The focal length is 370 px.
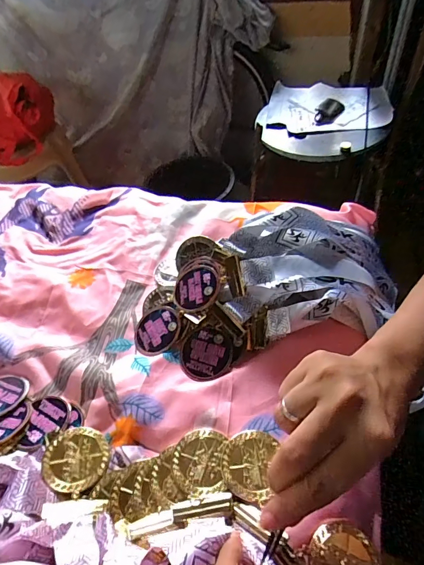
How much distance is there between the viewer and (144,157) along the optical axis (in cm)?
160.0

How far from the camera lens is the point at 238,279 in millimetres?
360

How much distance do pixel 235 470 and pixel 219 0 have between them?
1.432m

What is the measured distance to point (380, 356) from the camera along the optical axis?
27.1cm

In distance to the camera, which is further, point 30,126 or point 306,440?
point 30,126

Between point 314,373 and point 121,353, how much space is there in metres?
0.202

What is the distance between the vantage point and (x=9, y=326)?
398 millimetres

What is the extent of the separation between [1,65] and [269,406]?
1.537 metres

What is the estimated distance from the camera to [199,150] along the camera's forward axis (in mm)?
1475

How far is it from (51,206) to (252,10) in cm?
116.6

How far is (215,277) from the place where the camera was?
0.372 meters

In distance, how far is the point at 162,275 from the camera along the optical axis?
0.425 m

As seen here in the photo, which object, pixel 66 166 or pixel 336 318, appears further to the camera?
pixel 66 166

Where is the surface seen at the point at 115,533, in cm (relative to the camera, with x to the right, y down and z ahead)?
(-6.5, 16.7, 24.6)

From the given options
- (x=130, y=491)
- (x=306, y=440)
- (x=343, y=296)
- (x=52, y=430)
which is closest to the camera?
(x=306, y=440)

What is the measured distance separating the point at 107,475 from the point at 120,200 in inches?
14.12

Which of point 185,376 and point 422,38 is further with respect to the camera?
point 422,38

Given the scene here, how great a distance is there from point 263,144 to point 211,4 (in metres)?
0.592

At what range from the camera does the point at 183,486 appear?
27.6 centimetres

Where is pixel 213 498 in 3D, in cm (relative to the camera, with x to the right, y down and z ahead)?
(0.1, 15.7, 26.8)

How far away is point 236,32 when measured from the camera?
4.177 feet

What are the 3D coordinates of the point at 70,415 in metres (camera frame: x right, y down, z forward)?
(-0.125, 0.117, 0.327)

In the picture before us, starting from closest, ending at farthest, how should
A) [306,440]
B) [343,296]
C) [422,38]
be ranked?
[306,440], [343,296], [422,38]
